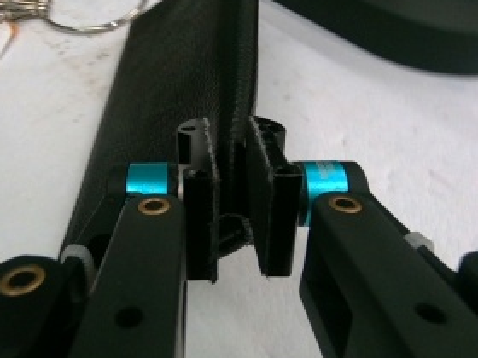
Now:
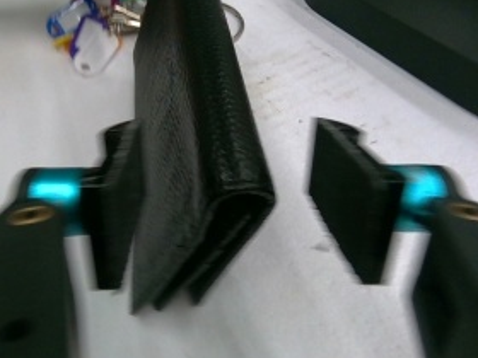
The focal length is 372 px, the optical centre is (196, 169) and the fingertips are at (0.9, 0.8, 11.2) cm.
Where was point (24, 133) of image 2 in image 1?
out of view
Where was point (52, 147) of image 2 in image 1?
out of view
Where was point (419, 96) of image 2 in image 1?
[326, 45]
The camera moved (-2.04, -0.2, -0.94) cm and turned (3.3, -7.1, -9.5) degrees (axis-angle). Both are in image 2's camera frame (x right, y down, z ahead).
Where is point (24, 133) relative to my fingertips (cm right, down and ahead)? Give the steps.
Same point in image 1: out of view, so can't triangulate
Depth by eye: about 24.1 cm
Right of the camera = (x - centre x) * depth / focal length = (24 - 196) * 24.1 / 372 = -11.1 cm
Down from the camera = (y - centre y) * depth / focal length = (133 - 169) * 24.1 / 372 = -2.3 cm
From the fingertips = (right, down, depth) - fingertips = (-11.1, -2.3, 24.1) - (0.9, 0.8, 11.2) = (-12.0, -3.1, 12.9) cm
Would closing now pinch that exact spot? no
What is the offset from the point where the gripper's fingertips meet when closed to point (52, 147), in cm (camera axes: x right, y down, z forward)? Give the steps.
Same point in image 1: out of view, so can't triangulate
Depth by eye: about 23.2 cm
Right of the camera = (x - centre x) * depth / focal length = (52 - 196) * 23.2 / 372 = -9.0 cm
Down from the camera = (y - centre y) * depth / focal length = (147 - 169) * 23.2 / 372 = -1.4 cm
From the fingertips = (right, down, depth) - fingertips = (-9.0, -1.4, 23.2) - (0.9, 0.8, 11.2) = (-9.9, -2.2, 12.0) cm
Would closing now pinch that exact spot? no
